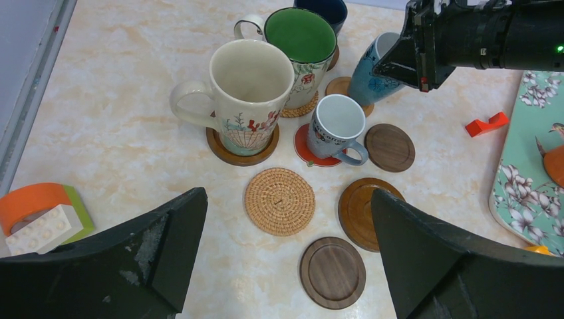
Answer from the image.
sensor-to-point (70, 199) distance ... 332 mm
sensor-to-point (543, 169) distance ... 525 mm
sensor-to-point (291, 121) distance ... 470 mm
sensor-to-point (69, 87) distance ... 419 mm
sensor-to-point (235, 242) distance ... 374 mm
